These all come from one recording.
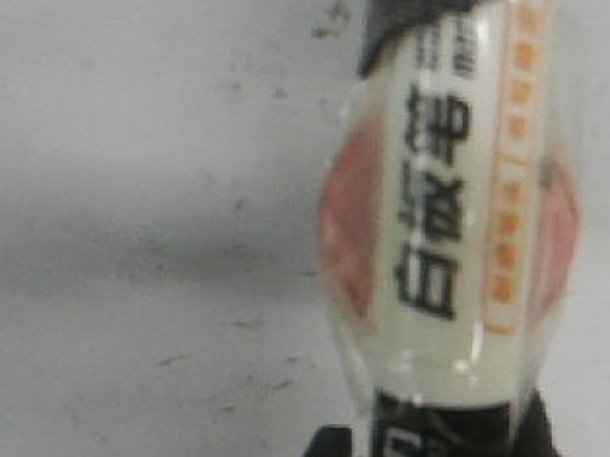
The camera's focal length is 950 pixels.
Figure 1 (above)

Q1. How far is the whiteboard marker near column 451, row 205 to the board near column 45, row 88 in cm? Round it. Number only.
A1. 10

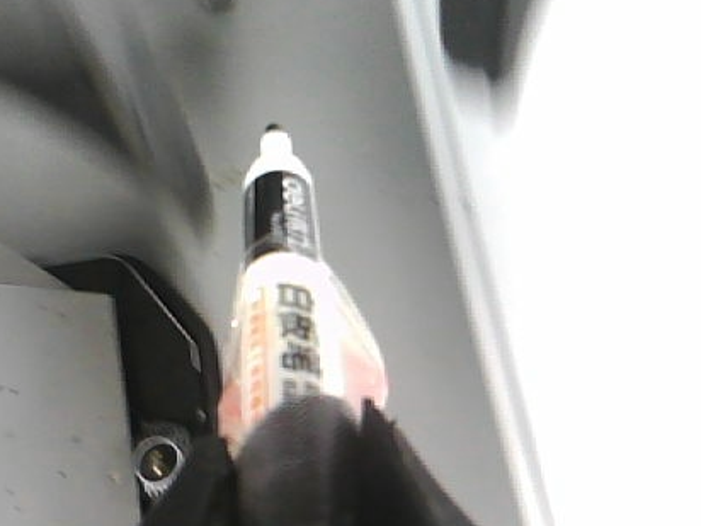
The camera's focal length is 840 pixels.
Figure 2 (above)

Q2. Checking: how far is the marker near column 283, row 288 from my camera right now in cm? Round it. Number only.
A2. 14

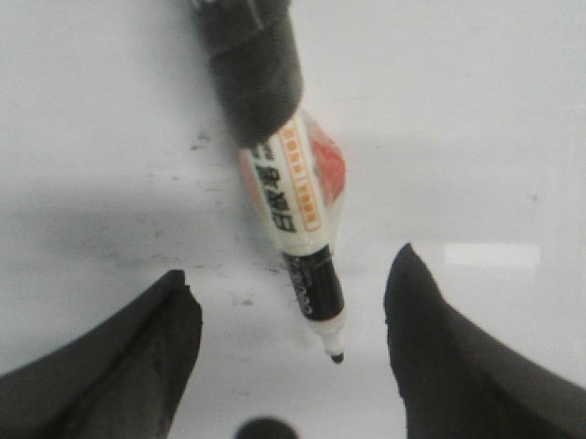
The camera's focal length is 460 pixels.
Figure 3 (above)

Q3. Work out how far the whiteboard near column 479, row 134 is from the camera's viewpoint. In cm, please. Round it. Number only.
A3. 13

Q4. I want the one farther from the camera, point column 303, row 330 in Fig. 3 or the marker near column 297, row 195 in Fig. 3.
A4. point column 303, row 330 in Fig. 3

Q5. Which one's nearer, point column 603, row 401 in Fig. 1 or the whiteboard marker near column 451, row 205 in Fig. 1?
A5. whiteboard marker near column 451, row 205 in Fig. 1

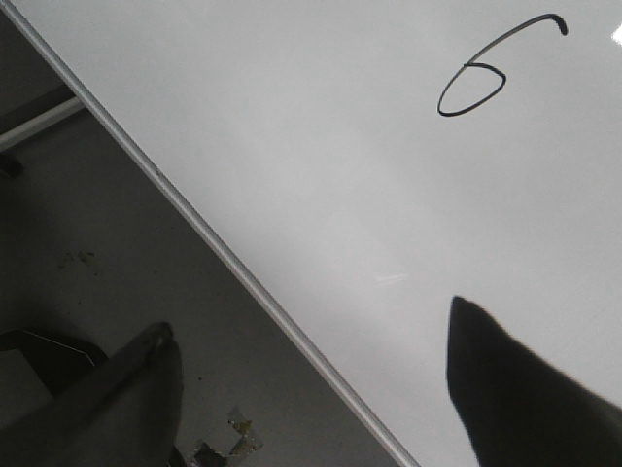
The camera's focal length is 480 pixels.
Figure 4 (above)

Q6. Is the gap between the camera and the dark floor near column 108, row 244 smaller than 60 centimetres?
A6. No.

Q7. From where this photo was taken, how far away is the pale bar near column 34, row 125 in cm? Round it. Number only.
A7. 124

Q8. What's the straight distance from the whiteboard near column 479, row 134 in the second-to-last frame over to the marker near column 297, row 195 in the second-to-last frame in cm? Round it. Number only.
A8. 6

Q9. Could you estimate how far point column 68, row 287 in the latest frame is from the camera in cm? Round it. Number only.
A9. 112

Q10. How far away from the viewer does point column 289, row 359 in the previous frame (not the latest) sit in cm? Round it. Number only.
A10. 19

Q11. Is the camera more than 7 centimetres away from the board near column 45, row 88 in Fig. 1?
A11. Yes.

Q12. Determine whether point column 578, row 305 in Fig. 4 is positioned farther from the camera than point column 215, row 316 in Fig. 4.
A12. No.

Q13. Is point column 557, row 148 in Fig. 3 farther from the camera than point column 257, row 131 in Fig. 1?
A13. No.

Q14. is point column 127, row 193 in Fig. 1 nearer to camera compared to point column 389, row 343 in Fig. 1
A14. No.

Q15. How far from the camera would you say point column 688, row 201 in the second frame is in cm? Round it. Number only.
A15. 33

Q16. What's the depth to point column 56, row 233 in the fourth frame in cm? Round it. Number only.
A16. 117

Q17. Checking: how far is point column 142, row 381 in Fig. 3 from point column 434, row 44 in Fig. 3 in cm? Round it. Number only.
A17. 10

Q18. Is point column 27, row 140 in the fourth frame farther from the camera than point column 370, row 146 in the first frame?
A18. Yes.

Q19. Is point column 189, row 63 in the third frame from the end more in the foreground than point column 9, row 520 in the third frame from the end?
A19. No.

